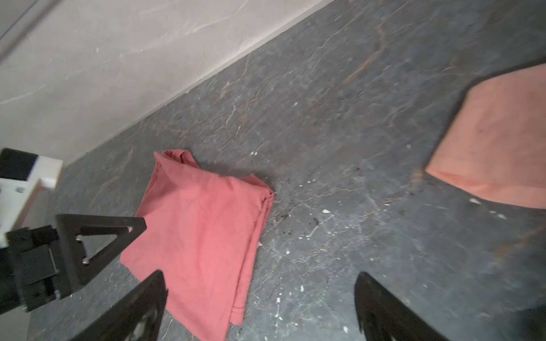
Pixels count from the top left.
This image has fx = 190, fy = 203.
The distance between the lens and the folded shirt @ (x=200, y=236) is 30.8 centimeters.
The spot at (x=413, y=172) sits 24.4 centimeters from the camera.
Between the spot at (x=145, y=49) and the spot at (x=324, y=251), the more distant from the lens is the spot at (x=145, y=49).
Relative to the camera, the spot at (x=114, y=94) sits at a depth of 43.9 centimeters.
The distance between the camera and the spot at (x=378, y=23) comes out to 31.5 centimeters.
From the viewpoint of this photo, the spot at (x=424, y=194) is 23.4 centimeters away.
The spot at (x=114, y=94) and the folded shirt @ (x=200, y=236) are 37.9 centimeters apart.
